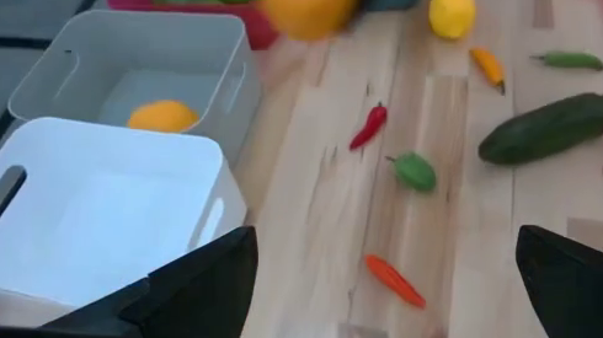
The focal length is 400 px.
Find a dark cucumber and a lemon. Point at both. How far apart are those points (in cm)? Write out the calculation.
Dark cucumber: at (542, 132), depth: about 34.0 cm
Lemon: at (452, 5), depth: about 41.1 cm
Difference across the image: about 15.1 cm
Depth difference = 41.1 - 34.0 = 7.1 cm
Distance = sqrt(difference across the image^2 + depth difference^2) = sqrt(15.1^2 + 7.1^2) = 16.7 cm
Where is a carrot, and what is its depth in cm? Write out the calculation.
Pixel: (387, 273)
Edges: (365, 256), (424, 306)
Apparent size = sqrt((424 - 365)^2 + (306 - 256)^2) = 77 px
Real size: about 5.9 cm
Distance = focal length * real size / apparent size = 400 * 5.9 / 77 = 30.6 cm
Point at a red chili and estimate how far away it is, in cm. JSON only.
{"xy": [378, 113], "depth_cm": 39.1}
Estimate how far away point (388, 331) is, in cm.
30.2
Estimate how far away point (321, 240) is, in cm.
34.4
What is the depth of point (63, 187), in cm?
37.6
